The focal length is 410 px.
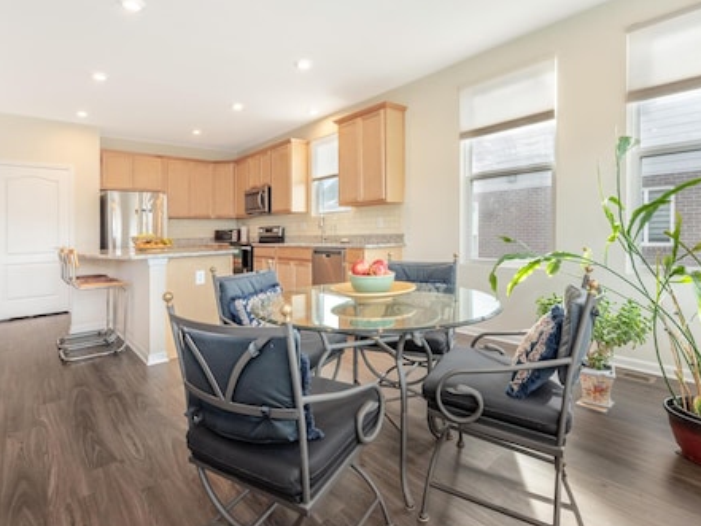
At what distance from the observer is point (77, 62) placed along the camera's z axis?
393 cm

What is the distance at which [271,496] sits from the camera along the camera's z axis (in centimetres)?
111

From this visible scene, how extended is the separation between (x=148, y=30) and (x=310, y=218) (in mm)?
3316

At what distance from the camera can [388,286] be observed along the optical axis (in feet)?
7.11

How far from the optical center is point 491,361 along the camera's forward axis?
179 centimetres

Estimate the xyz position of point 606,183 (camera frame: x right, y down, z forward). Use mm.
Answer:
(1954, -602, 3180)

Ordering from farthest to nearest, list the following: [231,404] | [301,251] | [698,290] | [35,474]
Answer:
1. [301,251]
2. [35,474]
3. [698,290]
4. [231,404]

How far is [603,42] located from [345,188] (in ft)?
9.52

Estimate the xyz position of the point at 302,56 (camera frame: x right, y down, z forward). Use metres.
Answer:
(-0.45, -1.93, 3.93)

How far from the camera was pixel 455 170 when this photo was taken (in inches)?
168

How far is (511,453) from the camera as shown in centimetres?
201

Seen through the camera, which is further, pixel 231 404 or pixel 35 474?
pixel 35 474

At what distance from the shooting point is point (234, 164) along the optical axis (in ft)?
24.6

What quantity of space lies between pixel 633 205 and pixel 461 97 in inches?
75.3

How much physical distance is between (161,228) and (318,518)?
5.79 meters

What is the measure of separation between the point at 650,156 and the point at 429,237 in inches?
80.7

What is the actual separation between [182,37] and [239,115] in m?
2.18

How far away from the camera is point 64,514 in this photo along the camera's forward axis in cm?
159

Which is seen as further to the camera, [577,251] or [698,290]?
[577,251]

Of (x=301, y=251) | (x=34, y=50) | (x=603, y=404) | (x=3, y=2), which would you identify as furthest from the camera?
(x=301, y=251)

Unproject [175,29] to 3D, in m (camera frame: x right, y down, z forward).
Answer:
(-1.40, -1.87, 3.38)

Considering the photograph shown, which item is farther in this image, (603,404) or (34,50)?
(34,50)

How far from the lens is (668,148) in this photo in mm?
2946
